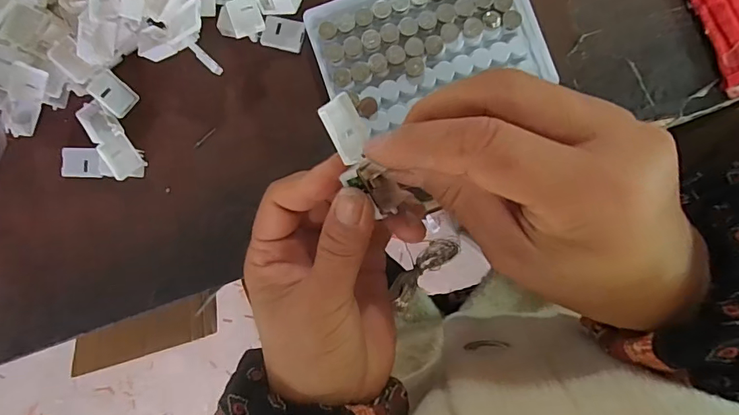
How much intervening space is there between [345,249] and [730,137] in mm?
842

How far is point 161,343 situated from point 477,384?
67.2 cm

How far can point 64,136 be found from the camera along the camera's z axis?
0.28 metres

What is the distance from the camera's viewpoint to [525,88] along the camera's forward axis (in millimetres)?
157

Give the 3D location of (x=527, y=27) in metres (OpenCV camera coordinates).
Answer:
(0.093, -0.109, 0.279)

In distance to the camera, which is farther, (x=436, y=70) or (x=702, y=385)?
(x=436, y=70)

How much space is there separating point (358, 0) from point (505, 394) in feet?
0.75

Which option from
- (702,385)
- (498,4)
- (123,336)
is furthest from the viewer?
(123,336)

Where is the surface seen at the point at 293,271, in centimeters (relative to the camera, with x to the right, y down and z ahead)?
(-3.7, 3.0, 21.9)

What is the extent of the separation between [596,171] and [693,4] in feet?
0.74

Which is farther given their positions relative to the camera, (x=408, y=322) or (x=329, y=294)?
(x=408, y=322)

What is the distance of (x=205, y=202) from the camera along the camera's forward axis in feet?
0.95

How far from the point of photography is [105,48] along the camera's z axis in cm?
26.2

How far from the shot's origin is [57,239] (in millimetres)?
278

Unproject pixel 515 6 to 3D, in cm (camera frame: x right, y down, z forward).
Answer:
(8.6, -12.1, 27.7)

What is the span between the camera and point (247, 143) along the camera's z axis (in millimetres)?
294

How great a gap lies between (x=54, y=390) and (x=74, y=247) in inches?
37.93

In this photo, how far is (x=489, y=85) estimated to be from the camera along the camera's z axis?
15.9 centimetres

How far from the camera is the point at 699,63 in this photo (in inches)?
11.61

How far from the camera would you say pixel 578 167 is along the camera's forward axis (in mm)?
147

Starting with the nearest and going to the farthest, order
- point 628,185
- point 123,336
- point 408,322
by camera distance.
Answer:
point 628,185 < point 408,322 < point 123,336

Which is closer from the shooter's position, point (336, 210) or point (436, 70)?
point (336, 210)
